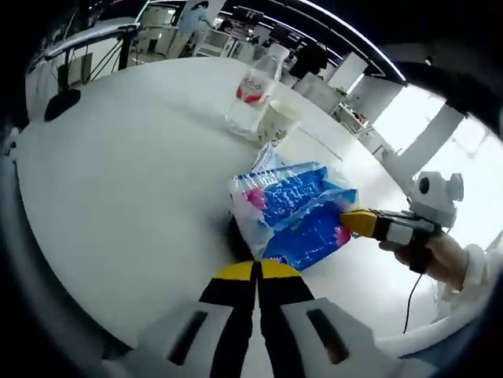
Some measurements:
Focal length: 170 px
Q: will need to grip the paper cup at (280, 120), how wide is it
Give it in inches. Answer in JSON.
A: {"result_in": 2.1}
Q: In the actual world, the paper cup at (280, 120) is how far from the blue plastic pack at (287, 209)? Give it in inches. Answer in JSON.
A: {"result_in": 6.3}
